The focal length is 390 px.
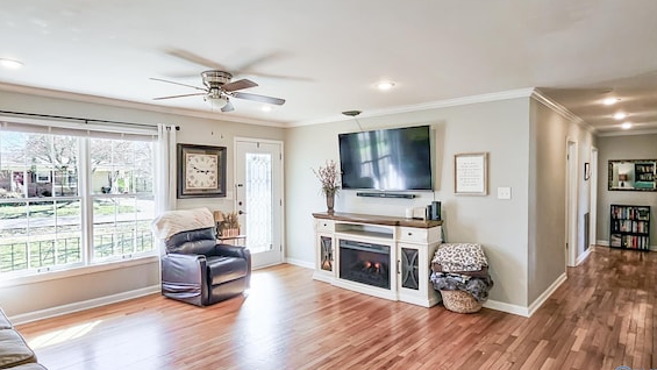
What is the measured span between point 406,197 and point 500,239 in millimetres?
1209

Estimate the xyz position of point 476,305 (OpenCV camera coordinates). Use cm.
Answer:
(153, 125, 416)

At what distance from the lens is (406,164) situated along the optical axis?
16.1 feet

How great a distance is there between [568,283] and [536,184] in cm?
194

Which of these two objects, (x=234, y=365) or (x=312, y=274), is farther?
(x=312, y=274)

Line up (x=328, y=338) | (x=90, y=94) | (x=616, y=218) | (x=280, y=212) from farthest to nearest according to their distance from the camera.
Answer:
(x=616, y=218), (x=280, y=212), (x=90, y=94), (x=328, y=338)

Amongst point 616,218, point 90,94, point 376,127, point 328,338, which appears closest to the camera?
point 328,338

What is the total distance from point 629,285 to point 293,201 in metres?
4.75

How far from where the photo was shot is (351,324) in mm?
3863

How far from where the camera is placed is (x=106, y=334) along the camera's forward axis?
3533 mm

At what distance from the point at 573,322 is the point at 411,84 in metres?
2.82

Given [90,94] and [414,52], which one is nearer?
[414,52]

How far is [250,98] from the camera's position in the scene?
3.44 meters

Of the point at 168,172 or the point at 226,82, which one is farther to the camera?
the point at 168,172

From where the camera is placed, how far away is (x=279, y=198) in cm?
644

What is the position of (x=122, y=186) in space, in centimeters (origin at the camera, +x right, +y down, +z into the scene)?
(-246, 2, 462)

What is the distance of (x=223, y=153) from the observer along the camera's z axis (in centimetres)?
560

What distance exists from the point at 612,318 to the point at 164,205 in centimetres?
508

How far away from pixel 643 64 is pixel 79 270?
560 centimetres

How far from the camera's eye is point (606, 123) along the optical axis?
21.9 ft

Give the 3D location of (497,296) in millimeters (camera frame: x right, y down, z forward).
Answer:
(1814, 1198, 4333)

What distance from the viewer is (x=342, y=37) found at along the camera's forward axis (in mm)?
2523

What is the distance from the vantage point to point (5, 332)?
234 centimetres
